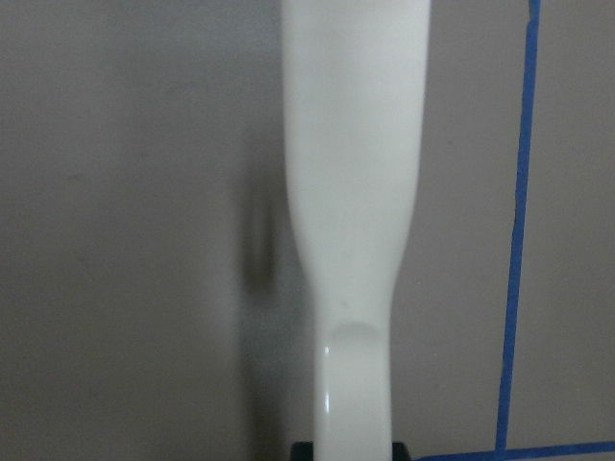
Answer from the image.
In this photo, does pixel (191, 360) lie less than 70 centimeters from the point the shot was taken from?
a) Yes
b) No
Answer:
a
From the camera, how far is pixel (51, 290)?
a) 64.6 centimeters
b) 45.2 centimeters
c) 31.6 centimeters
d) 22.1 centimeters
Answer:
c
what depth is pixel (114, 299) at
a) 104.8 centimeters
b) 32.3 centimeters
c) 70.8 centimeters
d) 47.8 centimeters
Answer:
b
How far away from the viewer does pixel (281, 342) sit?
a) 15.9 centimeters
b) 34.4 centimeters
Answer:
b
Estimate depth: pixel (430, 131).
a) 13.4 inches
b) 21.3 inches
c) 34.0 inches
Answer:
a
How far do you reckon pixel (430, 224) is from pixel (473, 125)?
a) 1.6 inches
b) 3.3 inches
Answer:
b
